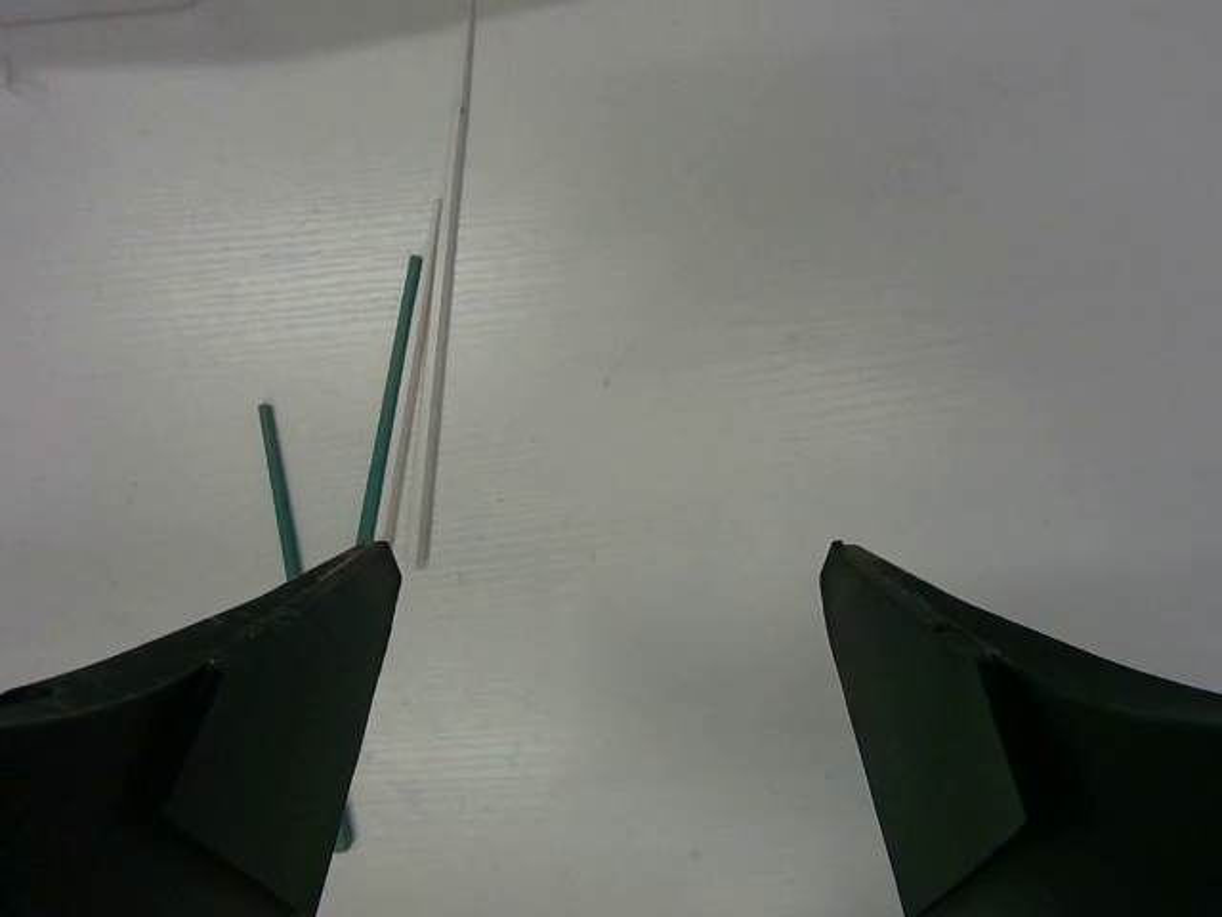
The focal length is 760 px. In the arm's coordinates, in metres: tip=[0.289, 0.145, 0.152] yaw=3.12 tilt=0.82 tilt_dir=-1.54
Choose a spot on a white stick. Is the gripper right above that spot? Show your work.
White stick: at (468, 62)
Going straight down, the gripper lands at: (629, 493)
Error right in the image ~ -0.063 m
Error up in the image ~ 0.171 m
Image right, in the arm's axes = (cos(yaw), sin(yaw)) = (cos(3.12), sin(3.12)) = (-1.000, 0.022)
Image up, in the arm's axes = (-sin(yaw), cos(yaw)) = (-0.022, -1.000)
Move = error right * image right + error up * image up = -0.063 * (-1.000, 0.022) + 0.171 * (-0.022, -1.000) = (0.059, -0.172) m
Target = tip + move = (0.289, 0.145) + (0.059, -0.172) = (0.348, -0.027) m
Length of the move = sqrt(0.059**2 + (-0.172)**2) = 0.182 m
Lined up (within 0.02 m)? 0.182 >= 0.02, so no
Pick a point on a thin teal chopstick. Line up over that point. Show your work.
Thin teal chopstick: at (379, 459)
Going straight down, the gripper lands at: (629, 493)
Error right in the image ~ -0.100 m
Error up in the image ~ 0.014 m
Image right, in the arm's axes = (cos(yaw), sin(yaw)) = (cos(3.12), sin(3.12)) = (-1.000, 0.022)
Image up, in the arm's axes = (-sin(yaw), cos(yaw)) = (-0.022, -1.000)
Move = error right * image right + error up * image up = -0.100 * (-1.000, 0.022) + 0.014 * (-0.022, -1.000) = (0.100, -0.016) m
Target = tip + move = (0.289, 0.145) + (0.100, -0.016) = (0.389, 0.129) m
Length of the move = sqrt(0.100**2 + (-0.016)**2) = 0.101 m
Lined up before moving (within 0.02 m)? 0.101 >= 0.02, so no
